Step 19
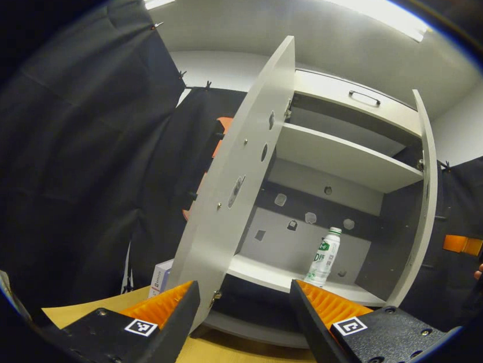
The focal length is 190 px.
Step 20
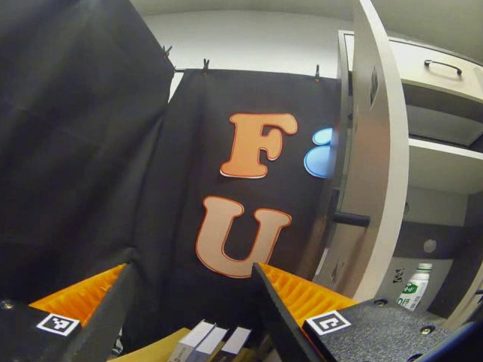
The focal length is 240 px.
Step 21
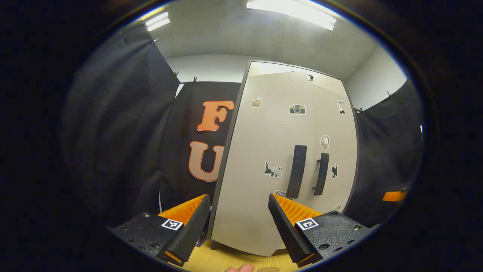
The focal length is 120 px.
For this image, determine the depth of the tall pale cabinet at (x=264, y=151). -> Around 35.4 centimetres.
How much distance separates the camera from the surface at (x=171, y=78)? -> I'd say 85.4 centimetres.
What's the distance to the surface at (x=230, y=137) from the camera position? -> I'd estimate 38.7 centimetres.
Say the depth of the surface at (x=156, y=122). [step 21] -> 75.5 centimetres.
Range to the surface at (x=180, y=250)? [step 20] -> The camera is 84.8 centimetres from the surface at (x=180, y=250).
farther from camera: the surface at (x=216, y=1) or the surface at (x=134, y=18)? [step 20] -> The surface at (x=216, y=1) is more distant.
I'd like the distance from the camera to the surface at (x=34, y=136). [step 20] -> Around 38.6 centimetres.
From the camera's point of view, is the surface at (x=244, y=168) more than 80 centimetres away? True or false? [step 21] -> false
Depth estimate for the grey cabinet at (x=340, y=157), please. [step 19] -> It's roughly 53.0 centimetres from the lens.
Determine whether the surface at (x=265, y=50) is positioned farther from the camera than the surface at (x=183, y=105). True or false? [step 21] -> true
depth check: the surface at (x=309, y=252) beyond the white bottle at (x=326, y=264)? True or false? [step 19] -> true
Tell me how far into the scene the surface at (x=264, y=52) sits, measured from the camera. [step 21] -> Looks like 167.4 centimetres.
